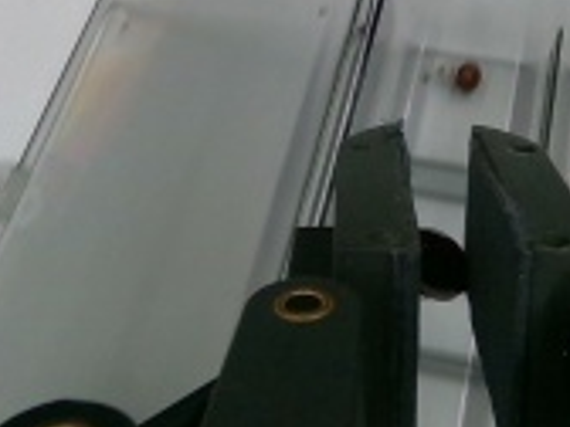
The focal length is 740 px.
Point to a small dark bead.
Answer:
[435, 255]

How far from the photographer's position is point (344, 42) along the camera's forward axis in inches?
9.21

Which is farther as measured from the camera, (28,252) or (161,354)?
(28,252)

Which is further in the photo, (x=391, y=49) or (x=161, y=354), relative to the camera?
(x=391, y=49)

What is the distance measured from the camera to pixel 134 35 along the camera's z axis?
0.300m

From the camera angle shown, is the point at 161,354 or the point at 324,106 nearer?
the point at 161,354

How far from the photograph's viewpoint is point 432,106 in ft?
0.875

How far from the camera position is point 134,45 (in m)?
0.298

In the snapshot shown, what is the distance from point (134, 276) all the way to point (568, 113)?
164mm

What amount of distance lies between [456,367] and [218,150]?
0.114 metres

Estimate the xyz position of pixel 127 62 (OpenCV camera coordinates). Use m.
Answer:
(-0.062, -0.060, 0.296)

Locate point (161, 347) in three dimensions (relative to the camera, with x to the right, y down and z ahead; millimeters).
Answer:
(-39, 43, 251)

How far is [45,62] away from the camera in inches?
11.94

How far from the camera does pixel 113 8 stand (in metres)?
0.307

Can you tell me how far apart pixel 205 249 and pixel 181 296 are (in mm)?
18

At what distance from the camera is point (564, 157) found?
0.250 metres

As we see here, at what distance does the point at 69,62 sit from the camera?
29.9 cm

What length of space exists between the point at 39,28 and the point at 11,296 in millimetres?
113
